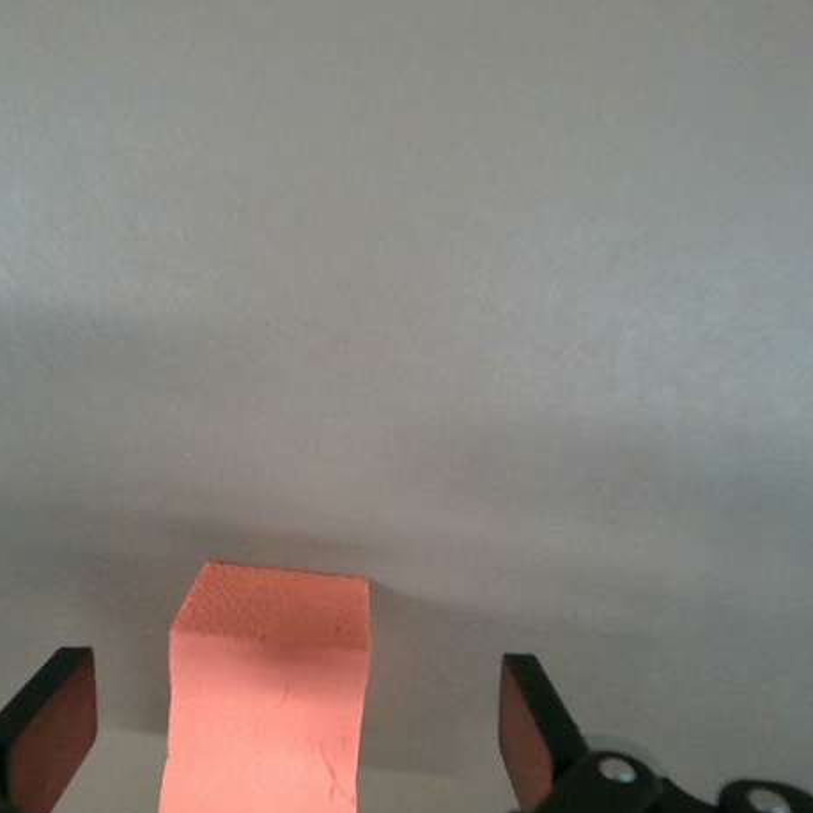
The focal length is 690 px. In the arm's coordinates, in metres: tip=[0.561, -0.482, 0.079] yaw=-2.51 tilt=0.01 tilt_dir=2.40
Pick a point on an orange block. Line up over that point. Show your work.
Orange block: pixel (270, 700)
Going straight down, the gripper lands at: (304, 646)
Error right in the image ≈ -0.010 m
Error up in the image ≈ -0.014 m
Image right, in the arm's axes = (cos(yaw), sin(yaw)) = (cos(-2.51), sin(-2.51)) = (-0.807, -0.590)
Image up, in the arm's axes = (-sin(yaw), cos(yaw)) = (0.590, -0.807)
Move = error right · image right + error up · image up = -0.010 · (-0.807, -0.590) + (-0.014) · (0.590, -0.807) = (0.000, 0.017) m
Goal = tip + move = (0.561, -0.482) + (0.000, 0.017) = (0.561, -0.465) m
Distance to move = √(0.000² + 0.017²) = 0.017 m
Already lined up (within 0.02 m)? 0.017 < 0.02, so yes
